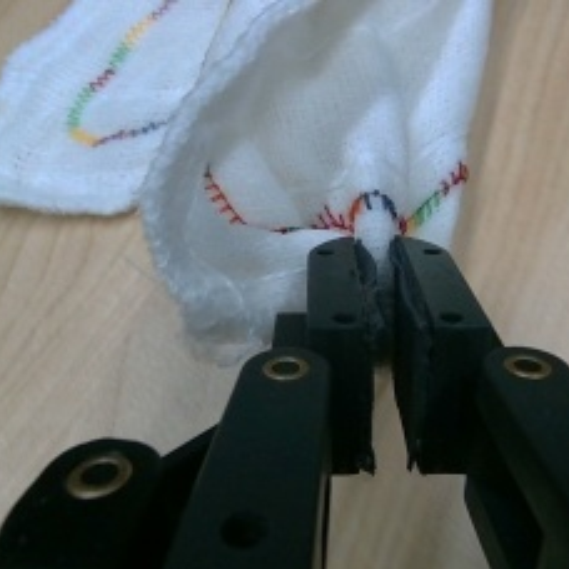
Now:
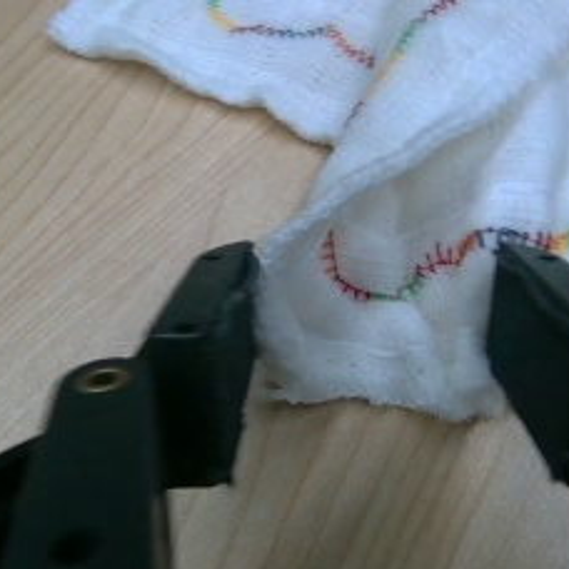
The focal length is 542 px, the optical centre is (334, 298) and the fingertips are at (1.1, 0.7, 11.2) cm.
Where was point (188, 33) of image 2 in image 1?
[52, 160]
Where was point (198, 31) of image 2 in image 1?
[61, 155]
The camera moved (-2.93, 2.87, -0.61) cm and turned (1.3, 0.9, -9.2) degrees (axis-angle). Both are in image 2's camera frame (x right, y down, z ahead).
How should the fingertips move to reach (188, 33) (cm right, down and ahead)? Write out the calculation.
Match in image 1: (52, 160)
Lens distortion: small
With the camera's turn undone = (52, 160) rotated by (-1.3, -0.9, 9.2) degrees = (68, 128)
Parallax in x = 68 - 188 = -120 px
Pixels from centre = 68 - 334 = -266 px
Depth = (focal length * move right - pixels from centre * move ahead) / parallax = (542 * (-2.93) - (-266) * (-0.61)) / (-120) = (-1588.06 - 162.26) / (-120) = -1750.32 / (-120) = 14.6 cm
Right of the camera = (x - centre x) * depth / focal length = (188 - 334) * 14.6 / 542 = -3.9 cm
Down from the camera = (y - centre y) * depth / focal length = (33 - 298) * 14.6 / 542 = -7.1 cm
From the fingertips = (right, down, depth) - fingertips = (-3.9, -7.1, 14.6) - (1.1, 0.7, 11.2) = (-5.0, -7.8, 3.4) cm
Would closing now pinch that exact spot? no
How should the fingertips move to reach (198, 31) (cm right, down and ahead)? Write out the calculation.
Match in image 1: (61, 155)
Lens distortion: small
With the camera's turn undone = (61, 155) rotated by (-1.3, -0.9, 9.2) degrees = (78, 125)
Parallax in x = 78 - 198 = -120 px
Pixels from centre = 78 - 334 = -256 px
Depth = (focal length * move right - pixels from centre * move ahead) / parallax = (542 * (-2.93) - (-256) * (-0.61)) / (-120) = (-1588.06 - 156.16) / (-120) = -1744.22 / (-120) = 14.5 cm
Right of the camera = (x - centre x) * depth / focal length = (198 - 334) * 14.5 / 542 = -3.6 cm
Down from the camera = (y - centre y) * depth / focal length = (31 - 298) * 14.5 / 542 = -7.1 cm
From the fingertips = (right, down, depth) - fingertips = (-3.6, -7.1, 14.5) - (1.1, 0.7, 11.2) = (-4.7, -7.8, 3.3) cm
Would closing now pinch that exact spot? no
